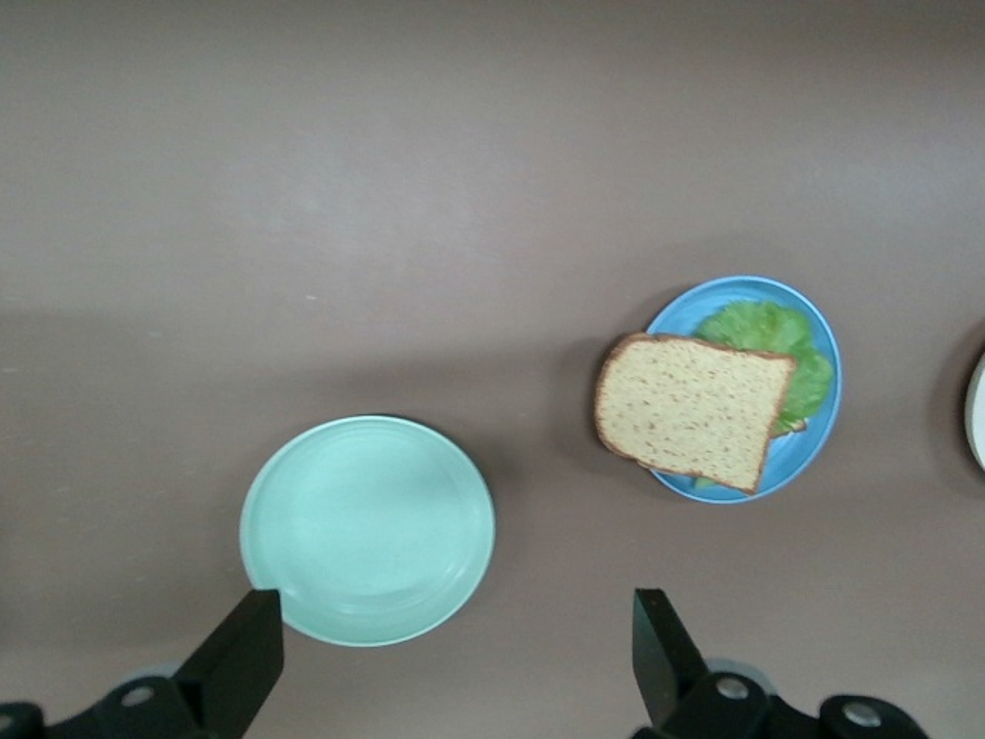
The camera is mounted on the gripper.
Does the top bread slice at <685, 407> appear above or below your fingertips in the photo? Above.
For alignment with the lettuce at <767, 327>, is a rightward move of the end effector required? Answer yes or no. Yes.
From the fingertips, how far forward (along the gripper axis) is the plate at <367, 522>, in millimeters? ~327 mm.
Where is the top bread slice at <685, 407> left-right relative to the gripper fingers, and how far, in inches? 6.3 in to the right.
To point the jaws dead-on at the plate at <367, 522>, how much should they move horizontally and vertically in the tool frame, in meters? 0.099 m to the left / 0.089 m down.
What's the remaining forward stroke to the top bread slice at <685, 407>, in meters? ~0.316 m.
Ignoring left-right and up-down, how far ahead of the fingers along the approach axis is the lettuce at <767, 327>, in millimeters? ~348 mm.
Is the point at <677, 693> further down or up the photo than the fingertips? Down.
